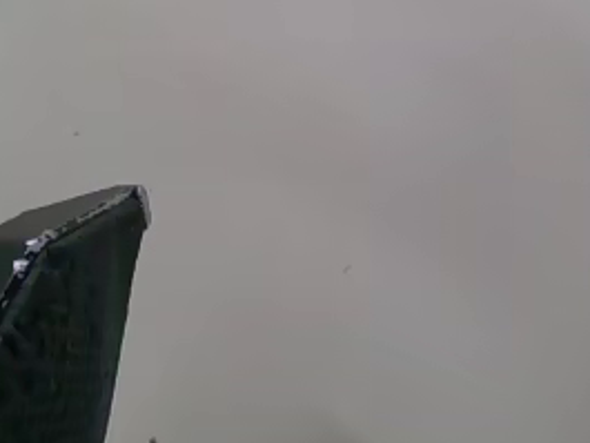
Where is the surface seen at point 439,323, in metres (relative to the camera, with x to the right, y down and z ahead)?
(0.025, 0.017, 0.151)

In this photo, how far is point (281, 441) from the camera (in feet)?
0.429

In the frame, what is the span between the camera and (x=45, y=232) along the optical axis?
7.8cm

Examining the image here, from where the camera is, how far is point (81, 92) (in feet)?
0.472

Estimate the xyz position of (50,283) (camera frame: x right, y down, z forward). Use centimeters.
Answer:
(-2.0, 0.5, 7.6)

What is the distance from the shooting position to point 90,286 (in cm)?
8.5

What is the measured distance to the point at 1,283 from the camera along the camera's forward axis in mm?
71

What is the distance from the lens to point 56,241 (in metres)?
0.078

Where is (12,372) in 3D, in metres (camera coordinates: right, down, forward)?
(-0.021, 0.011, 0.069)

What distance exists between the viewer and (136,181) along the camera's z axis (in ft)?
0.460

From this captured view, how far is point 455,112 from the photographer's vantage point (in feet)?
0.567

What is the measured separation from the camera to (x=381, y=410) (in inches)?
5.50
